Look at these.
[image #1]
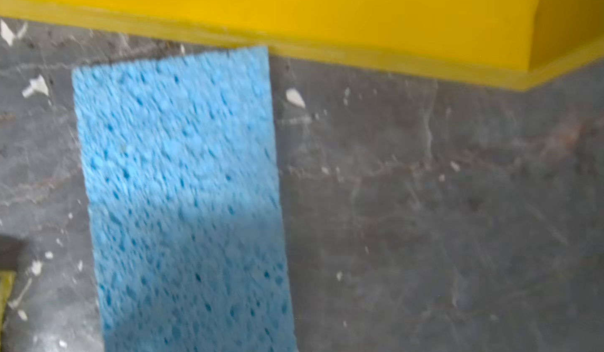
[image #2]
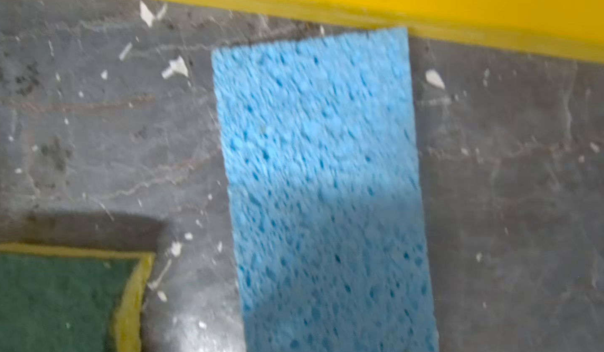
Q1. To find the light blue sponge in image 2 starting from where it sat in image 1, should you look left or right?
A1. right

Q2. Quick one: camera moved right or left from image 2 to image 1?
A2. right

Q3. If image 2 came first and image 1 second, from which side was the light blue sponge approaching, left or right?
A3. right

